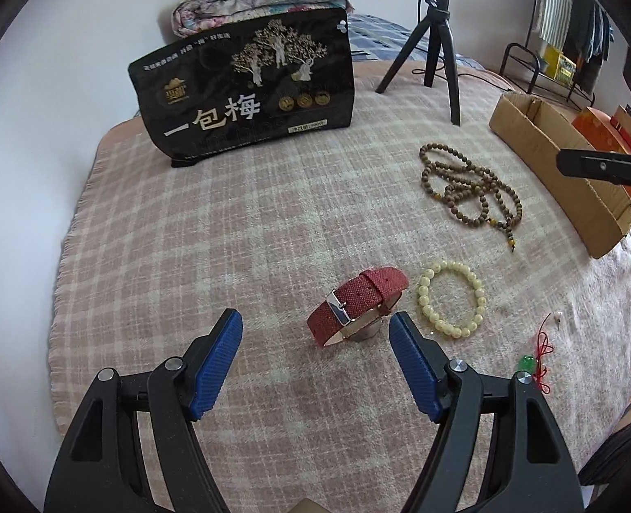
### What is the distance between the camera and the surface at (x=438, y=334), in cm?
Somewhere near 16.1 cm.

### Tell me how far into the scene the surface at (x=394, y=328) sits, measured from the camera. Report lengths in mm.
107 mm.

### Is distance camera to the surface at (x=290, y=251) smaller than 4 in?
No

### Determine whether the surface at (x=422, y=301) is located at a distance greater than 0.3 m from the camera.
No

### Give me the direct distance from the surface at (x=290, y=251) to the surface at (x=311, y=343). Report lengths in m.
It comes to 0.073 m.

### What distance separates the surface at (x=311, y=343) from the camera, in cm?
About 16.5 cm from the camera.

